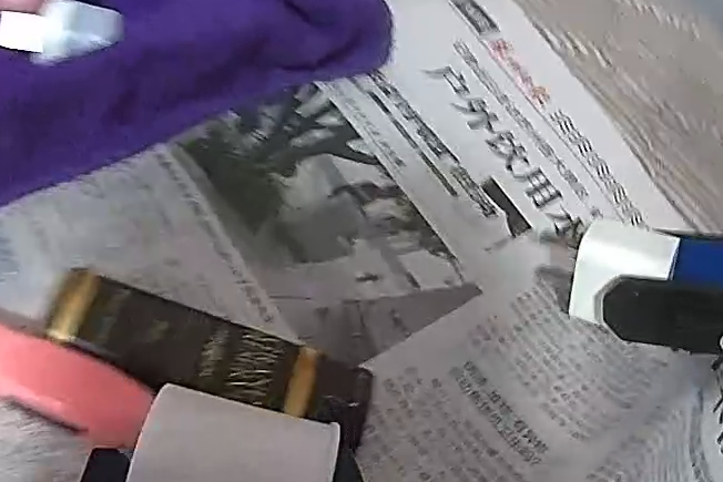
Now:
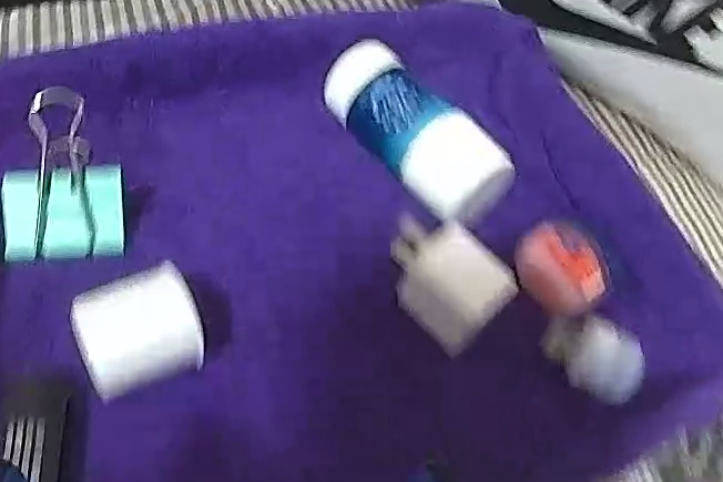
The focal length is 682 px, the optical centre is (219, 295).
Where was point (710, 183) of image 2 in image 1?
out of view
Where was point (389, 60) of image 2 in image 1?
out of view
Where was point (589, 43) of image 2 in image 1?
out of view
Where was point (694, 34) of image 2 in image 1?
out of view
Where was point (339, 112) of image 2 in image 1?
out of view
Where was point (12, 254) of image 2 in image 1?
out of view
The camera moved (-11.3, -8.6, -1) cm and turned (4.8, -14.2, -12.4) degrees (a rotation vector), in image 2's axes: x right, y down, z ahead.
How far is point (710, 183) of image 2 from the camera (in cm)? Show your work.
Same point in image 1: out of view, so can't triangulate
Estimated depth ≈ 29.9 cm
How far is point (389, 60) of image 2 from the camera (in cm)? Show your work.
Same point in image 1: out of view, so can't triangulate
Estimated depth ≈ 25.3 cm
